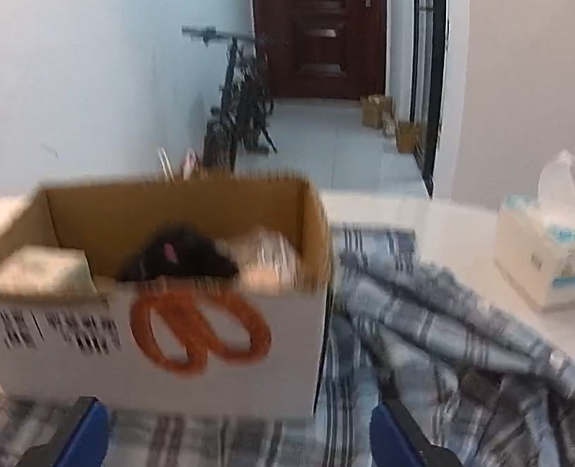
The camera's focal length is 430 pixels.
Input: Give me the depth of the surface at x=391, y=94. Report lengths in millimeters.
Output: Approximately 3529 millimeters
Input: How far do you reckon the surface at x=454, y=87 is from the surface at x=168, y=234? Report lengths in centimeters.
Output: Approximately 145.7 centimeters
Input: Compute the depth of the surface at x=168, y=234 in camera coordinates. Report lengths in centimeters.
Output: Approximately 23.0 centimeters
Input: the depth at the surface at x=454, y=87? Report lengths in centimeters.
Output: Approximately 141.3 centimeters
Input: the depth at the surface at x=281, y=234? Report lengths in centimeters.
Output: Approximately 31.5 centimeters
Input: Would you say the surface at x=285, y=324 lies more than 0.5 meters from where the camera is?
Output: No
